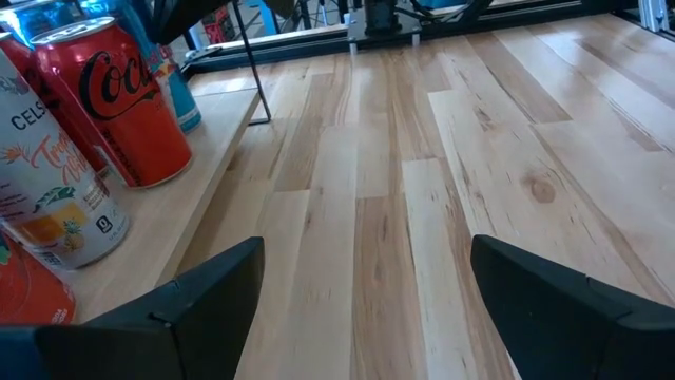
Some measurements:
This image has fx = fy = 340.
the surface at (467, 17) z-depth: 22.3 inches
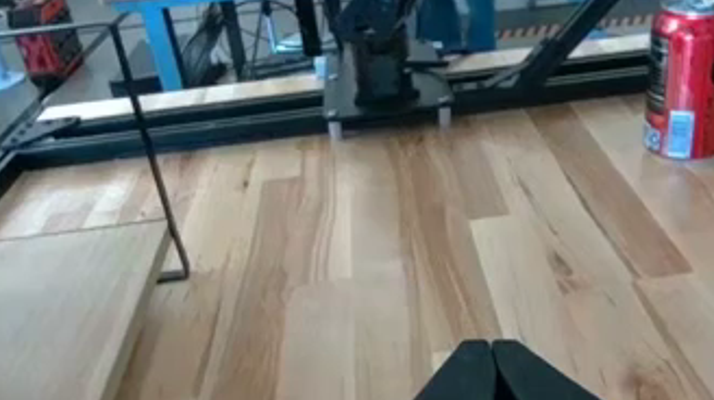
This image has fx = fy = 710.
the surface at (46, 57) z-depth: 147.3 inches
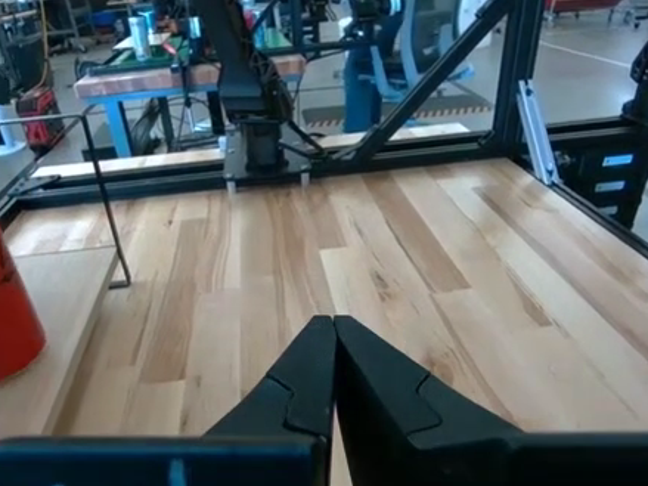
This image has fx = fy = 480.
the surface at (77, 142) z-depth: 135.5 inches
